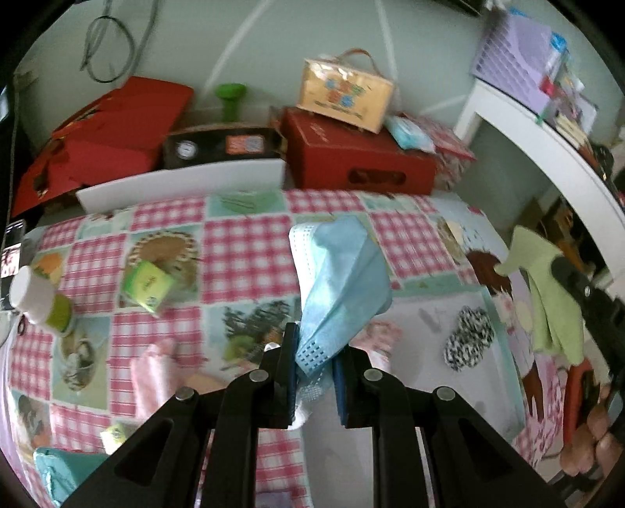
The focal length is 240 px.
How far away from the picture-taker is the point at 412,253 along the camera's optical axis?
33.3 centimetres

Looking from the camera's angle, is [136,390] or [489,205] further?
[489,205]

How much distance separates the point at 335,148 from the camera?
0.401 meters

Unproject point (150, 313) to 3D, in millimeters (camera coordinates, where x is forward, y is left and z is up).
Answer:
(206, 167, -47)

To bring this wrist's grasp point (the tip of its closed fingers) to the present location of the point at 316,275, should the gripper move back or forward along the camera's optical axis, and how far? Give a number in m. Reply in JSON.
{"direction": "back", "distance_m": 0.028}

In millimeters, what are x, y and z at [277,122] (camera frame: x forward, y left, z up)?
(454, 75, 321)

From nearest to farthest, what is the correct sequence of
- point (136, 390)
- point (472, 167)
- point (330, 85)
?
1. point (136, 390)
2. point (330, 85)
3. point (472, 167)

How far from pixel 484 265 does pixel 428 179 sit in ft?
0.830

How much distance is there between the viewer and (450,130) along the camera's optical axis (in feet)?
1.940

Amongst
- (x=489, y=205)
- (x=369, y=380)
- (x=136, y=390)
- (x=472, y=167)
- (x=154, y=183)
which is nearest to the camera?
(x=369, y=380)

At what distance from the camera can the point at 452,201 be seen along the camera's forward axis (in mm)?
453

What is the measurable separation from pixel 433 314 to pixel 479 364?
101 mm

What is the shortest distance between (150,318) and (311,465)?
0.225 meters

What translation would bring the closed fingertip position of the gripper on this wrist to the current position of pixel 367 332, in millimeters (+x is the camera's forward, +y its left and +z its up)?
(99, -56, -29)

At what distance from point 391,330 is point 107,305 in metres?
0.336

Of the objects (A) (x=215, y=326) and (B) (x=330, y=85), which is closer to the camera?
(A) (x=215, y=326)

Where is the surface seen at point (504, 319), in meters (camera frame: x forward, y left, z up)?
(0.289, -0.311, -0.081)

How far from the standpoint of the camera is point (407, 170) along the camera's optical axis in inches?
18.39

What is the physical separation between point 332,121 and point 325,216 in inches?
11.86

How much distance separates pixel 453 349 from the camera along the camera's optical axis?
231 mm

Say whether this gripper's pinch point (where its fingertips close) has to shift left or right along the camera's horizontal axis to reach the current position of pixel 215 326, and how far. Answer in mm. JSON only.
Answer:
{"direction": "left", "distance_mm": 99}

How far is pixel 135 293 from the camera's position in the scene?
208 millimetres

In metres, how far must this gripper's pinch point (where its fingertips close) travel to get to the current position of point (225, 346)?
0.132

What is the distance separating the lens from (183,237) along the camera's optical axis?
0.921ft

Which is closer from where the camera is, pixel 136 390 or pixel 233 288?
pixel 136 390

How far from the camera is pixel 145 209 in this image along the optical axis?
29.4 cm

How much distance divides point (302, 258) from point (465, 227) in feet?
1.383
